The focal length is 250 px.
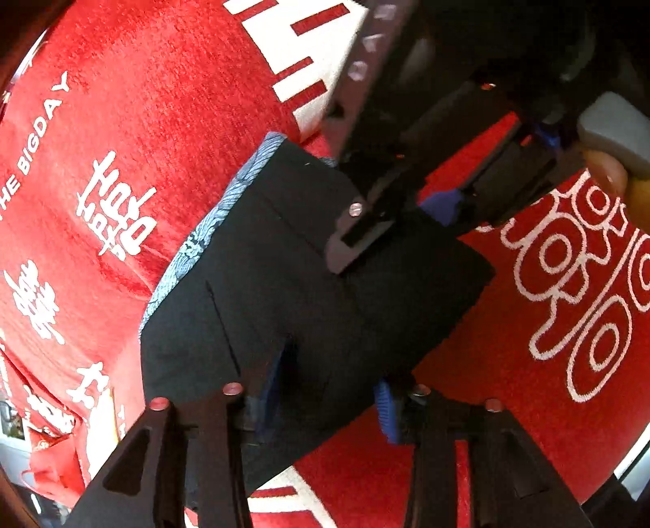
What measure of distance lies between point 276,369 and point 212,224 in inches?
6.91

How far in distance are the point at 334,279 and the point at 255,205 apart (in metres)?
0.11

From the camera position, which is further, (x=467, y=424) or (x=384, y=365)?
(x=384, y=365)

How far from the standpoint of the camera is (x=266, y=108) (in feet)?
0.89

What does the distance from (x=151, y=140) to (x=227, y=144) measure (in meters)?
0.12

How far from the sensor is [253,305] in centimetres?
16.2

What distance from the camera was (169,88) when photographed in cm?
21.1

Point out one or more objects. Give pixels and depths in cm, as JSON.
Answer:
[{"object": "red cloth", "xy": [142, 122], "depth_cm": 22.3}]

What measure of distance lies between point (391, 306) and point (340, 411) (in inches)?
2.43

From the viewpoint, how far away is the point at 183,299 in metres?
0.20

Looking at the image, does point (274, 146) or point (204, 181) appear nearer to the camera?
point (274, 146)

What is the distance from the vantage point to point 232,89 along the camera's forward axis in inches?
9.45

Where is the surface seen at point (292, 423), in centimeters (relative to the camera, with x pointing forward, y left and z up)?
(11.5, 1.8, -7.7)

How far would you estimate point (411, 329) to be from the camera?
109 millimetres

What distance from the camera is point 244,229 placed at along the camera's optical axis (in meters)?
0.20

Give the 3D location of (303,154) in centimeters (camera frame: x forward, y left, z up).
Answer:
(19.5, 2.0, 10.3)

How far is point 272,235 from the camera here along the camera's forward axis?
0.601 ft

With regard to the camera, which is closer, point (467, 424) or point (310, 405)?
point (467, 424)
